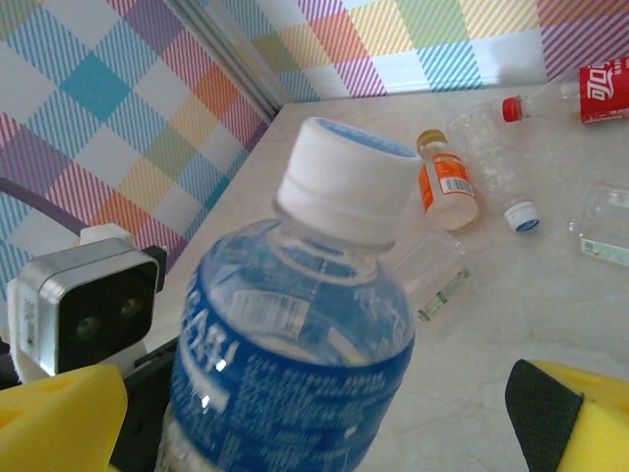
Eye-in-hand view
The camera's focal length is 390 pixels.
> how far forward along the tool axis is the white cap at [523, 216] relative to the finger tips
30.6 centimetres.
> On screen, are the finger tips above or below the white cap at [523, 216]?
Below.
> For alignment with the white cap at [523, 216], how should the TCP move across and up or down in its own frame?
Right: 22.2 centimetres and down: 8.7 centimetres.
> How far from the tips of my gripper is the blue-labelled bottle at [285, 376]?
0.8 centimetres.
